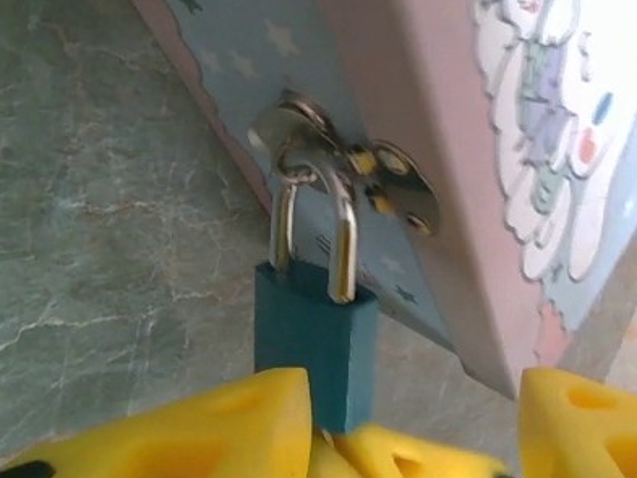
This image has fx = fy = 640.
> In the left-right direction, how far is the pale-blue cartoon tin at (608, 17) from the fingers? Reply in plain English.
3.5 cm to the right to line up with the pale-blue cartoon tin at (608, 17).
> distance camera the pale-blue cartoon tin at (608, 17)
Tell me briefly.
Depth: 11.5 cm.
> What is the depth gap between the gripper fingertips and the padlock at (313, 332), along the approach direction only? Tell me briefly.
Still 1.4 cm.
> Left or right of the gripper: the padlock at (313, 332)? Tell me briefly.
The padlock at (313, 332)? left.
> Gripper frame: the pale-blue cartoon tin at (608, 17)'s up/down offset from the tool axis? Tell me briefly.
Shift 4.6 cm up to line up.
